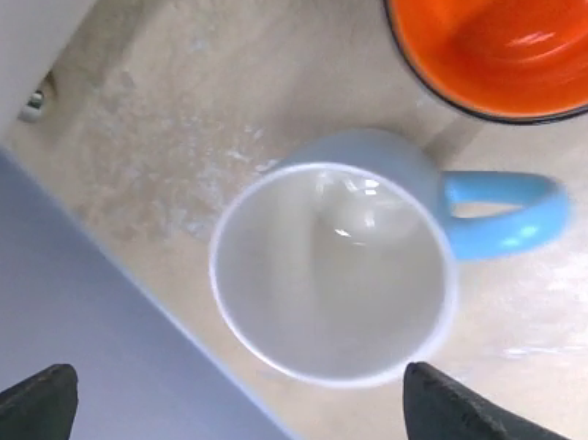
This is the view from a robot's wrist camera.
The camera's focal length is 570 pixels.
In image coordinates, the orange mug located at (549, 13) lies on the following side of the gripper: right.
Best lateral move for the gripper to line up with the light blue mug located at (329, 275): right.
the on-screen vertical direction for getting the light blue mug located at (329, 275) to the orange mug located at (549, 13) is up
